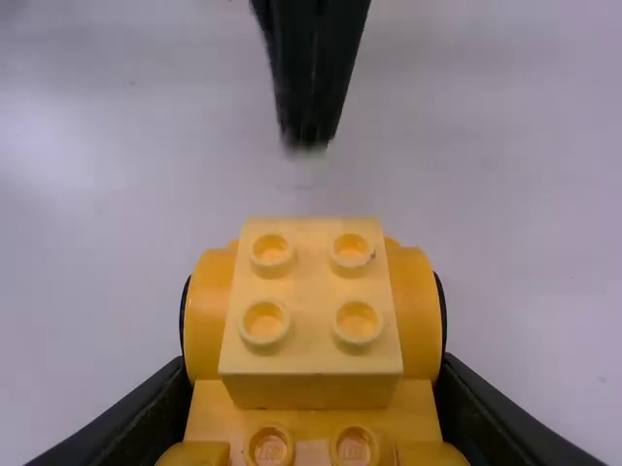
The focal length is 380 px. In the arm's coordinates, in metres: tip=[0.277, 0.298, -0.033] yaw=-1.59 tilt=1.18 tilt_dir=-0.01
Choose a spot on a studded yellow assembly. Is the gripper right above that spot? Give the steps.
Studded yellow assembly: pixel (311, 302)
Where the gripper would land: (314, 377)
Error right in the image ≈ 0.000 m
Error up in the image ≈ 0.001 m
Image right, in the arm's axes = (cos(yaw), sin(yaw)) = (cos(-1.59), sin(-1.59)) = (-0.019, -1.000)
Image up, in the arm's axes = (-sin(yaw), cos(yaw)) = (1.000, -0.019)
Move = error right × image right + error up × image up = 0.000 × (-0.019, -1.000) + 0.001 × (1.000, -0.019) = (0.001, 0.000) m
Goal = tip + move = (0.277, 0.298) + (0.001, 0.000) = (0.278, 0.298) m
Distance to move = √(0.001² + 0.000²) = 0.001 m
Lined up (within 0.02 m)? 0.001 < 0.02, so yes
